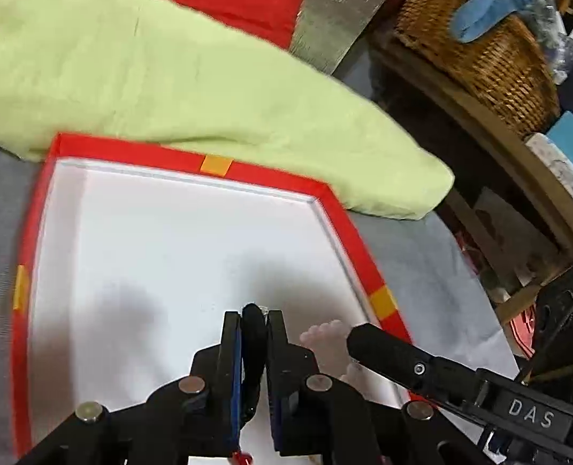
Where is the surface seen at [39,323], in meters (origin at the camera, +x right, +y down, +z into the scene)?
(-0.125, 0.047, 0.128)

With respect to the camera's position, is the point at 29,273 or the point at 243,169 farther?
the point at 243,169

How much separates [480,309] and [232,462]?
48.0 cm

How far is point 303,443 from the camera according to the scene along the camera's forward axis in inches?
2.65

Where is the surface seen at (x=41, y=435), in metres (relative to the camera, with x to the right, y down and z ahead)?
(-0.106, 0.092, 0.094)

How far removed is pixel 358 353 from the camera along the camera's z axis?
148mm

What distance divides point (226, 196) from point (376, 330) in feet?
0.581

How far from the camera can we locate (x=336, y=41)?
794mm

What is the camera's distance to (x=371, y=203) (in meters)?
0.389

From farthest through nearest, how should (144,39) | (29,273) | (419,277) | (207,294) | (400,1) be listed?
(400,1) > (419,277) > (144,39) > (207,294) > (29,273)

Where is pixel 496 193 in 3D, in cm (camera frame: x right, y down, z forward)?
(59.5, -10.8, 78.4)

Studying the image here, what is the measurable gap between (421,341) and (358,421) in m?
0.282

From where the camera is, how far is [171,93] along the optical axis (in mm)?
235

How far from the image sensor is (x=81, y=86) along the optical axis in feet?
0.598

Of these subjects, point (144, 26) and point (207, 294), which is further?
point (144, 26)

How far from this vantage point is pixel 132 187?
0.228 metres

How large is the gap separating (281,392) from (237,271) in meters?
0.154

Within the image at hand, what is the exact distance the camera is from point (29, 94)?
0.509 ft

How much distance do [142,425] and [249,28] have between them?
74.1 cm

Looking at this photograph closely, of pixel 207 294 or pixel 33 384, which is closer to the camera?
pixel 33 384

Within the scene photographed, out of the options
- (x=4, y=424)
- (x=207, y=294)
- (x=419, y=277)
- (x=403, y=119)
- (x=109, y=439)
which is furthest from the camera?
(x=403, y=119)

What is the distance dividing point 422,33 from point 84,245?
0.755 m

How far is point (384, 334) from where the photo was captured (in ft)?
0.489
